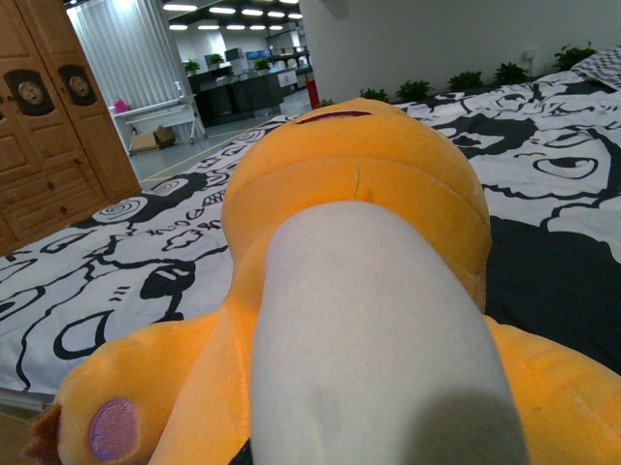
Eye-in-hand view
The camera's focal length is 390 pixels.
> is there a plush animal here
Yes.
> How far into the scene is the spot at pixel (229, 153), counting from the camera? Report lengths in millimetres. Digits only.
1173
